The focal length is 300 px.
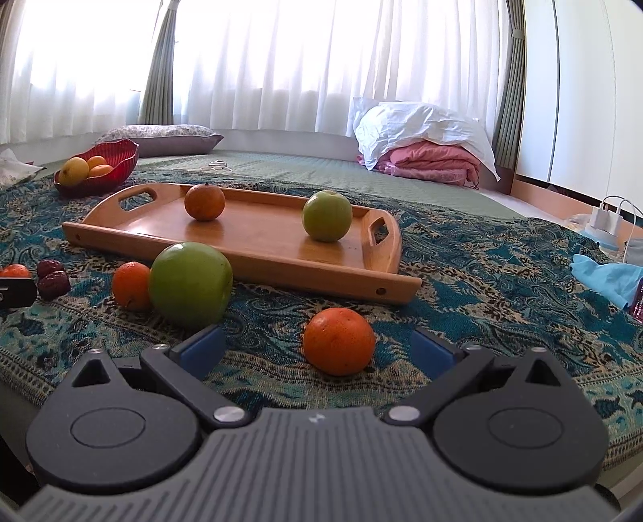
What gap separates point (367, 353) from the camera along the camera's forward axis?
0.153 meters

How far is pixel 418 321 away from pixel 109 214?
36.4 centimetres

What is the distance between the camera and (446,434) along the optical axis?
0.048m

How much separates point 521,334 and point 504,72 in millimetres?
1949

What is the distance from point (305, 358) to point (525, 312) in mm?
226

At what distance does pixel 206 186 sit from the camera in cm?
34.5

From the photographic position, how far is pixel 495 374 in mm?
73

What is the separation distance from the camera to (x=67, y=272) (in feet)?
0.673

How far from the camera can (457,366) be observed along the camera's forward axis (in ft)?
0.246

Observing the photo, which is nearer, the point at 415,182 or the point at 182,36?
the point at 415,182

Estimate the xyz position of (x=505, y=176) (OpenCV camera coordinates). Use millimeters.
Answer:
(1116, -484, 1497)

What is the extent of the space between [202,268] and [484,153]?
1.556 m

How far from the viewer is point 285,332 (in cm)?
19.1

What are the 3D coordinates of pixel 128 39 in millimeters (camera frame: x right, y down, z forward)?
(-1140, -1303, 1158)

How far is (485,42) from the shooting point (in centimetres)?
131.3

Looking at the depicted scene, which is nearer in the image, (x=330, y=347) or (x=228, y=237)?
(x=330, y=347)

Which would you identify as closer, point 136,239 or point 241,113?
point 136,239

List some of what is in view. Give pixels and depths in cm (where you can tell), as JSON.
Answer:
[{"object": "small tangerine", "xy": [131, 284], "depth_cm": 17.4}, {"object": "wooden tray", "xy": [281, 257]}, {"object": "big green apple", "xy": [190, 284], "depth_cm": 16.5}, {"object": "blue cloth", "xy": [606, 277]}]
